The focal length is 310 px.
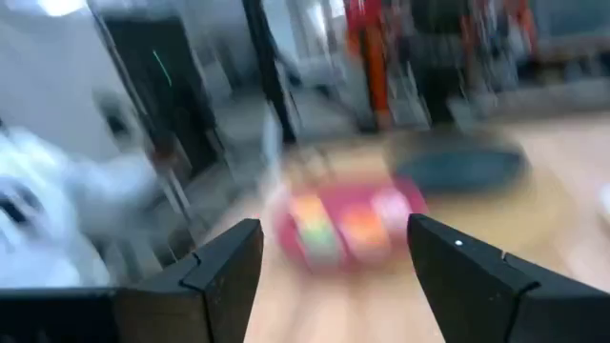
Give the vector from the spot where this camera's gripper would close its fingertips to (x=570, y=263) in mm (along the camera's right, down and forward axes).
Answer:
(236, 66, 176)

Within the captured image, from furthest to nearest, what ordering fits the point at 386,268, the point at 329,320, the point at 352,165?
the point at 352,165, the point at 386,268, the point at 329,320

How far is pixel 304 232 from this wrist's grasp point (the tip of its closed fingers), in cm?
27.7

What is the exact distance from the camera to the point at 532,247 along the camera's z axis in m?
0.31

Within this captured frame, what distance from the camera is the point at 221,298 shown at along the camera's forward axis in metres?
0.07

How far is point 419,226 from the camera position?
0.10 m

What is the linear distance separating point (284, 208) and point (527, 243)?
29.4 cm

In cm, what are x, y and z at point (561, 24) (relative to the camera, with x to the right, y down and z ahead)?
(151.6, -88.3, 181.8)

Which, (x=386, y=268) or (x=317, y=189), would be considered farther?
(x=317, y=189)

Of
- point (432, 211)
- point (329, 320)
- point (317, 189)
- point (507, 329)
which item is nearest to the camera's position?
point (507, 329)

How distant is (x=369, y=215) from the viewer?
391mm

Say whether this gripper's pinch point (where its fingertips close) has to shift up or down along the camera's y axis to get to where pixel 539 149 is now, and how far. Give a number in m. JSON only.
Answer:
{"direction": "up", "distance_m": 0.059}

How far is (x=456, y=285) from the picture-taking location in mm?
78

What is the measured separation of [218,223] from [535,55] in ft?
7.49

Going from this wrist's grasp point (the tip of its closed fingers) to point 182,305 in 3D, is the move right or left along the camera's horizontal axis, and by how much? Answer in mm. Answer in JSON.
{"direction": "left", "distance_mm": 31}

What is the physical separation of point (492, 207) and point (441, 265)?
357mm

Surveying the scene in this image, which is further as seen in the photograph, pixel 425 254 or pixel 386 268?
pixel 386 268

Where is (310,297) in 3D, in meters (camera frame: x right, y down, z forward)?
(0.004, 0.122, 0.301)

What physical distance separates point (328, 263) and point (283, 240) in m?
0.07

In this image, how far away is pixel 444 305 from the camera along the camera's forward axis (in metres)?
0.08

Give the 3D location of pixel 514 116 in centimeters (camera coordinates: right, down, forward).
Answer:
(45.7, -12.4, 67.4)

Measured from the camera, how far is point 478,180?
0.45 m

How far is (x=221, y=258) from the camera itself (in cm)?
7.0

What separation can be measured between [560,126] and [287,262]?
0.59 m

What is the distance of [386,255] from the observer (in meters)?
0.33

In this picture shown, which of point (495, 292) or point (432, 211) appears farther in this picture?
point (432, 211)

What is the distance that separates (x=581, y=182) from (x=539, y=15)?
1992 mm
